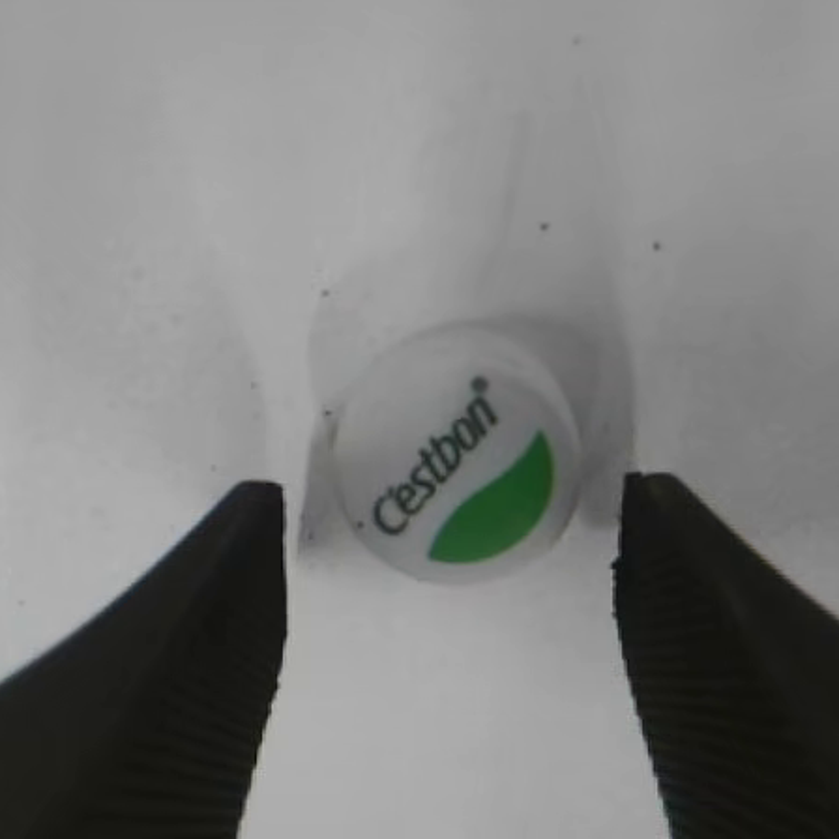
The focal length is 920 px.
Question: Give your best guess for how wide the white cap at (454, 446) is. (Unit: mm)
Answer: Something like 28 mm.

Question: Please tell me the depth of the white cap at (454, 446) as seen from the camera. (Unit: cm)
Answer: The white cap at (454, 446) sits about 10.4 cm away.

